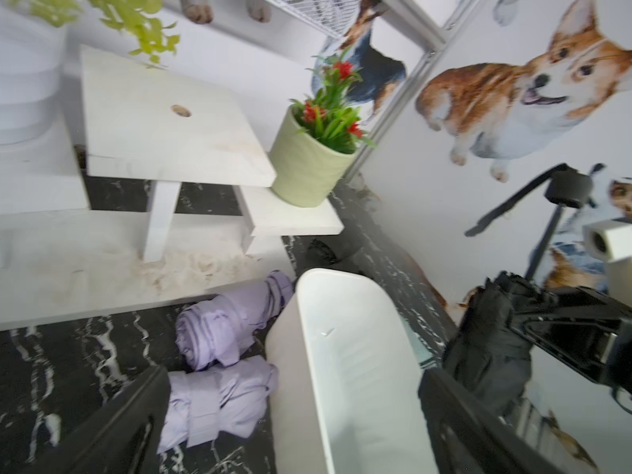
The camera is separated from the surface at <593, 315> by 0.275 meters.
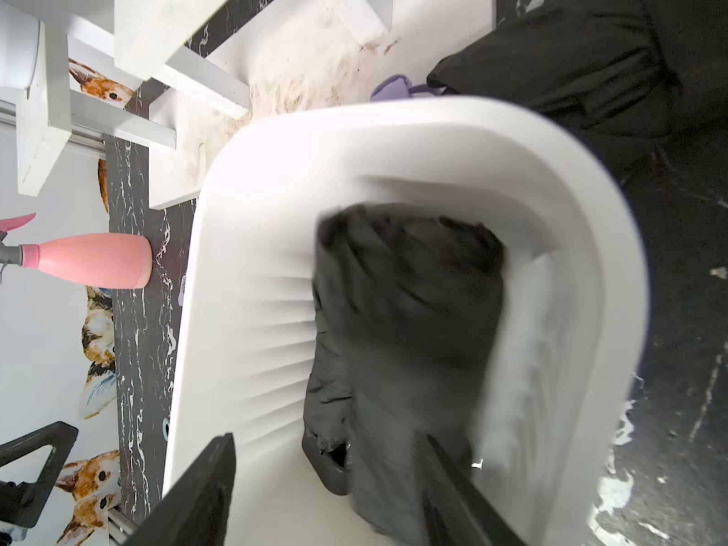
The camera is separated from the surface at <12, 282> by 0.474 meters.
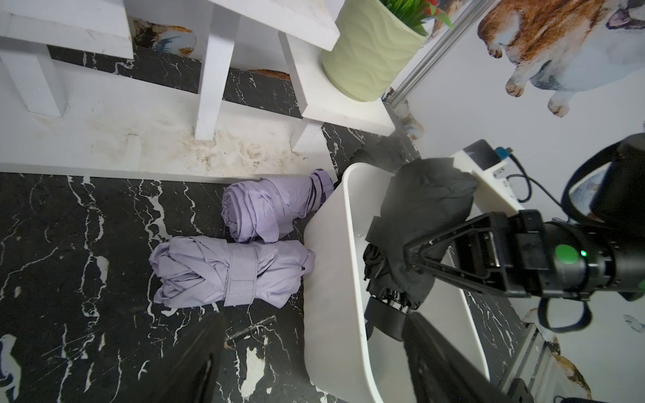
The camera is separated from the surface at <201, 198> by 0.303 meters.
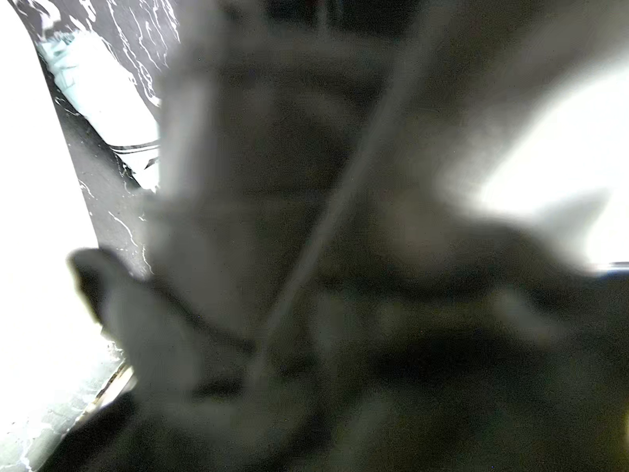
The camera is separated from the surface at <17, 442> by 0.260 meters.
